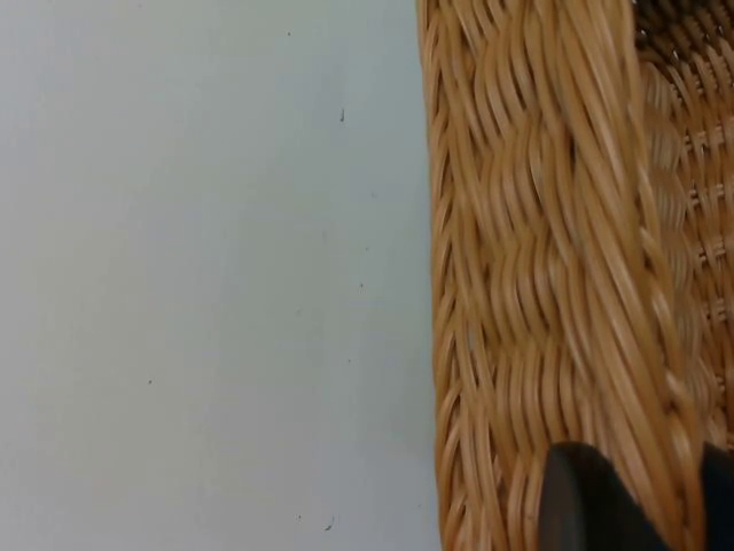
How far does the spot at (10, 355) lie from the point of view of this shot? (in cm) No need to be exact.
24 cm
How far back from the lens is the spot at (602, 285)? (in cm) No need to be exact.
12 cm
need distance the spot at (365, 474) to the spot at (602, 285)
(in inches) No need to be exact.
8 in
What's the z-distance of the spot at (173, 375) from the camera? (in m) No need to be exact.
0.27 m
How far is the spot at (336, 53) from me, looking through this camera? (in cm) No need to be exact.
35 cm
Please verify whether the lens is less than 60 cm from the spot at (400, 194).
Yep
